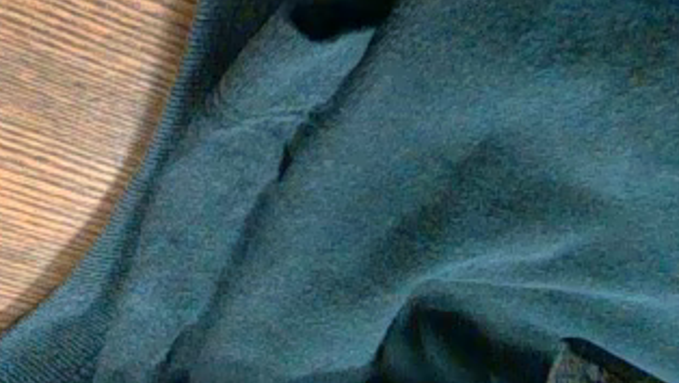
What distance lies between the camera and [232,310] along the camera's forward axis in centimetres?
15.6

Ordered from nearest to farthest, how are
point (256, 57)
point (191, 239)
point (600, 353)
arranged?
point (600, 353), point (256, 57), point (191, 239)

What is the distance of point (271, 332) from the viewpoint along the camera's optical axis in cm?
16.0

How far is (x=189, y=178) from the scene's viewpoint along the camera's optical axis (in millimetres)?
136

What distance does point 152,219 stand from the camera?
0.462ft

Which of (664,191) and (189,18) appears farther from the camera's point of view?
(664,191)

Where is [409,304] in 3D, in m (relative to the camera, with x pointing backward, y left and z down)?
(-0.169, -0.015, 0.025)

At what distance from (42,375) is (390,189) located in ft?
0.308

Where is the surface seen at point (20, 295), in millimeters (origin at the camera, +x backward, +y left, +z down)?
(-155, 74, 24)

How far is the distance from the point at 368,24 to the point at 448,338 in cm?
8.7

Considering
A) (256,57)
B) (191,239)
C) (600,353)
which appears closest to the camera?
(600,353)

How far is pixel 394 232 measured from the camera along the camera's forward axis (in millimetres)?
152

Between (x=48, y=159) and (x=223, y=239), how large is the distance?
0.040 metres

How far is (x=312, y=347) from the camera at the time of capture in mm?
164

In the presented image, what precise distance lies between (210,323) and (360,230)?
0.132 ft

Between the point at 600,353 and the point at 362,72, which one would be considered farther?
the point at 362,72

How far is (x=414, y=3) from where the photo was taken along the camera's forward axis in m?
0.122

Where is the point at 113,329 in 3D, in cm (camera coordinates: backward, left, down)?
(-15.5, 5.1, 3.1)

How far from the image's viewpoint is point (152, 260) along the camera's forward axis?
0.145 metres

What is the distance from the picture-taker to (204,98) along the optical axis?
128mm

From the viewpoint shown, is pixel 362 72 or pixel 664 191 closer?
pixel 362 72
